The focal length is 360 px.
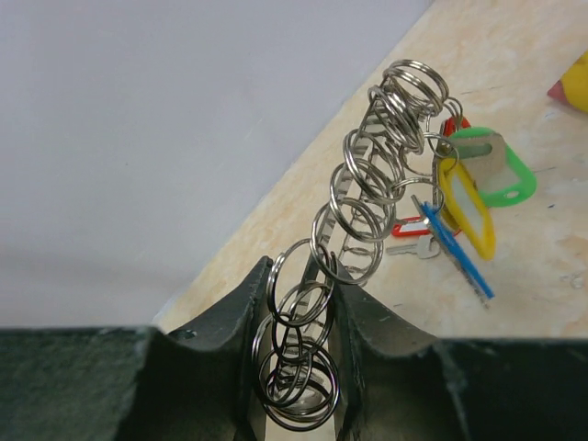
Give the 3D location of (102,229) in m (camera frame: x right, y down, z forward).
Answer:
(-0.275, 0.011, 0.499)

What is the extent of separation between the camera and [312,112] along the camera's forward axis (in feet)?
1.945

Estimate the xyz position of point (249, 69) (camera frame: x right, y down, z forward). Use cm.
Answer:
(-7.3, -22.5, 53.1)

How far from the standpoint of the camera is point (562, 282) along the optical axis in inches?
8.61

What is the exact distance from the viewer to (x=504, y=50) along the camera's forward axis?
40.6 centimetres

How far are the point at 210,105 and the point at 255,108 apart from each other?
6.9 centimetres

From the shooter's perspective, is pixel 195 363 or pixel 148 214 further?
pixel 148 214

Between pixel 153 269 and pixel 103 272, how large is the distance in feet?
0.225

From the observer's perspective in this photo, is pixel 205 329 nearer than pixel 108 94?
Yes

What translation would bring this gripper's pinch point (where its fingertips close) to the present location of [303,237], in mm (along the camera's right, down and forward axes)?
(5, 1, 288)

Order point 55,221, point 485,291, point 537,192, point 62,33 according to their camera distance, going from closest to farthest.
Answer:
point 485,291 < point 537,192 < point 62,33 < point 55,221

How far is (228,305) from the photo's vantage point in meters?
0.095

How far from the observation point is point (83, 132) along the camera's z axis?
459mm

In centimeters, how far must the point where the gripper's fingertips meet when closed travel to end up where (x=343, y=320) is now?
5.9

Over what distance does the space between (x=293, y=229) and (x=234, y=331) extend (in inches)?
15.29

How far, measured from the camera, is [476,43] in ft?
1.499

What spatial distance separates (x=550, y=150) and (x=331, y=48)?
0.399m

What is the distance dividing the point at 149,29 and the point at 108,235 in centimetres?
28.2

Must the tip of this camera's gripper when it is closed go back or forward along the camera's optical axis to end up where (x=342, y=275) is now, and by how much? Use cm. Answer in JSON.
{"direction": "back", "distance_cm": 2.5}

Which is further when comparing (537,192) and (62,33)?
(62,33)

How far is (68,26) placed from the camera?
42.3 cm

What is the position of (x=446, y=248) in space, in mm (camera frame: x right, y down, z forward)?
(117, 22, 283)

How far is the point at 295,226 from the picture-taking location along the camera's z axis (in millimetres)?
468

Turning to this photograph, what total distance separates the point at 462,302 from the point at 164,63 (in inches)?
18.12

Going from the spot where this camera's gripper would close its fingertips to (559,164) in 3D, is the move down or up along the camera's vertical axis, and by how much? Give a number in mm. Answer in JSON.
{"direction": "up", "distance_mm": 62}

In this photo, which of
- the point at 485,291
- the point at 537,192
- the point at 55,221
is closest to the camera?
the point at 485,291

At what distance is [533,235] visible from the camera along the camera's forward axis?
25.0 centimetres
